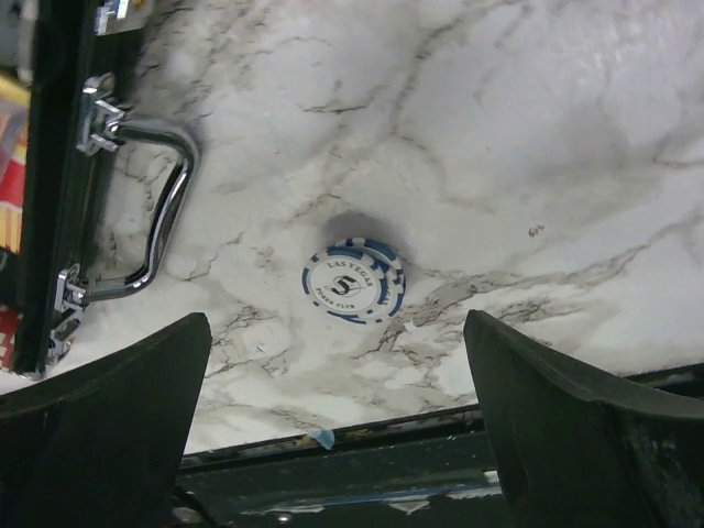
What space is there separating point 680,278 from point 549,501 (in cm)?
15.5

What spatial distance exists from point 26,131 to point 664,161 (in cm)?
23.8

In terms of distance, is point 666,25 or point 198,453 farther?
point 198,453

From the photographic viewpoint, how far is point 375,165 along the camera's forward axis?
18.5cm

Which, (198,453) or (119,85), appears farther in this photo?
(198,453)

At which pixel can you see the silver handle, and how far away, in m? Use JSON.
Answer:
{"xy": [167, 211], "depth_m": 0.205}

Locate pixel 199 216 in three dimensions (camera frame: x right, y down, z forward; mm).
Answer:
(-78, -25, 215)

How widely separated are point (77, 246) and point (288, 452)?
22.7cm

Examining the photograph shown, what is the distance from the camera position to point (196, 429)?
33.8cm

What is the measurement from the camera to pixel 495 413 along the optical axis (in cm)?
12.0

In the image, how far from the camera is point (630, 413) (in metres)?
0.063

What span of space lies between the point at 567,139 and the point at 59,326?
0.884 ft

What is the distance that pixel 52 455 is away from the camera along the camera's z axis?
0.239 feet

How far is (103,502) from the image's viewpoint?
0.285 ft

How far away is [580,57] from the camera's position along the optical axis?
149 millimetres

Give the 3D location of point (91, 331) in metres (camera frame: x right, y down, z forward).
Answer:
(-0.176, 0.044, 0.286)

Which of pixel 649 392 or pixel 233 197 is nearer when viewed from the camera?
pixel 649 392

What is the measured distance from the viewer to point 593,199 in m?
0.177
